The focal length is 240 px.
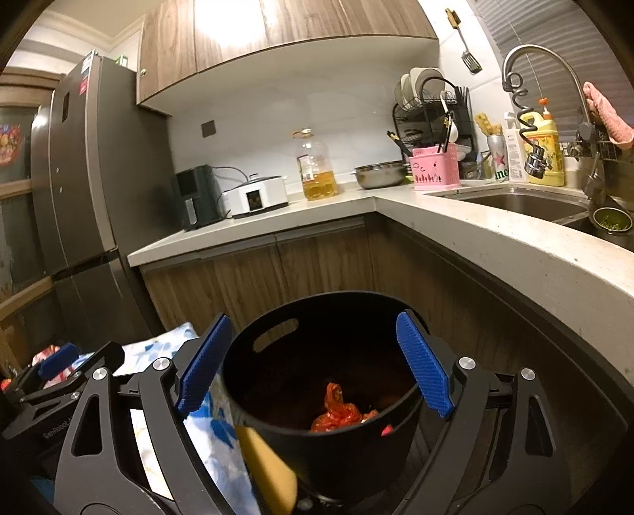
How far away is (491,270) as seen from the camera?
20.3 cm

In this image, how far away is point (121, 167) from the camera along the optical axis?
756 millimetres

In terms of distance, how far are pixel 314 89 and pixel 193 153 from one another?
2.567ft

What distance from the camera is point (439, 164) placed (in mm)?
591

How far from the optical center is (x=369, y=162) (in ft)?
4.033

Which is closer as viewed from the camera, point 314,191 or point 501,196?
point 501,196

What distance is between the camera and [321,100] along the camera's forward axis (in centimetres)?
113.6

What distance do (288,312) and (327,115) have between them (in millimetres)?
1173

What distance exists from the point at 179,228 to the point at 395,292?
1.160m

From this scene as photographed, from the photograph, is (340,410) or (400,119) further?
(400,119)

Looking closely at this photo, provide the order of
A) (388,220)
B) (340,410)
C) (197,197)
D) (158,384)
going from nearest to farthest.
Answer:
(158,384), (340,410), (388,220), (197,197)

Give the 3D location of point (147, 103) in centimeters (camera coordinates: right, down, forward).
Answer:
(-85.0, -75.9, 83.7)

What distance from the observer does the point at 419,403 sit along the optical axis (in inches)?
6.55

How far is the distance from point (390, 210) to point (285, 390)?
458 millimetres

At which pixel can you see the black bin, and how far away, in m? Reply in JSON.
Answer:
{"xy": [317, 444], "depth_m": 0.134}

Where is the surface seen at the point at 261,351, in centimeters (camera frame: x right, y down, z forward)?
(-7.3, 13.7, 30.7)

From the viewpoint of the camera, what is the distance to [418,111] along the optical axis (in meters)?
0.925

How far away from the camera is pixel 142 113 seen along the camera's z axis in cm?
87.1
